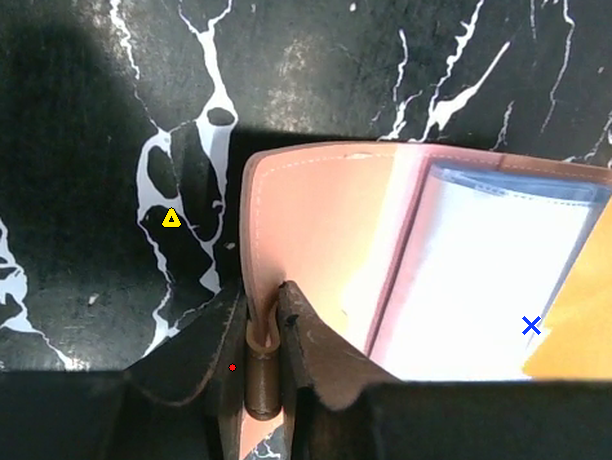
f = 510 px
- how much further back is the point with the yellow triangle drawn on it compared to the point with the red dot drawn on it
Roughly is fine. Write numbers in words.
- three centimetres
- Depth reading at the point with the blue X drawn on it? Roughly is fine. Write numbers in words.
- eighteen centimetres
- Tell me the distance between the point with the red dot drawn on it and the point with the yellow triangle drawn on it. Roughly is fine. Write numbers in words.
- five centimetres
